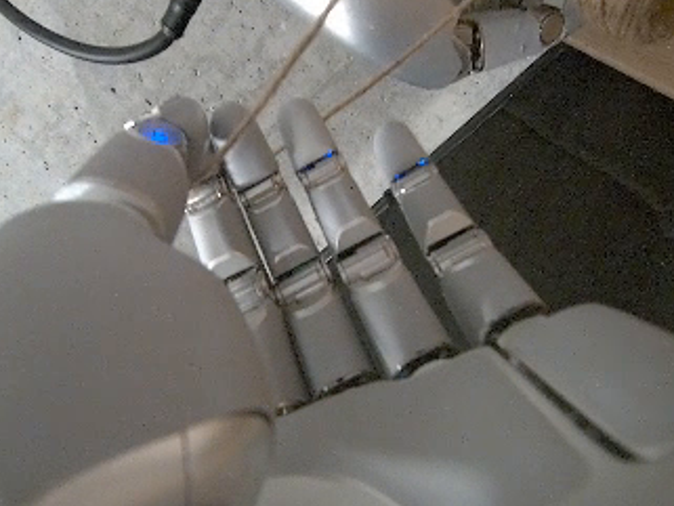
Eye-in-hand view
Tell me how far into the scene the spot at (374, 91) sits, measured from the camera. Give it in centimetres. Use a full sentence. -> Relative to the camera, the spot at (374, 91) sits at a depth of 84.9 centimetres.
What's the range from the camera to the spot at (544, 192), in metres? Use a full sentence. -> The depth of the spot at (544, 192) is 0.641 metres.
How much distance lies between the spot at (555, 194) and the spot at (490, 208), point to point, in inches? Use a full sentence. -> The segment joining the spot at (555, 194) and the spot at (490, 208) has a length of 3.4 inches.
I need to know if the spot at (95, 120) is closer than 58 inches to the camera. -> Yes.
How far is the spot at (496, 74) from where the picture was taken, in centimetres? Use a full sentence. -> The z-distance from the camera to the spot at (496, 74) is 88.2 centimetres.
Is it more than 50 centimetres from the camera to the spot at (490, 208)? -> Yes.
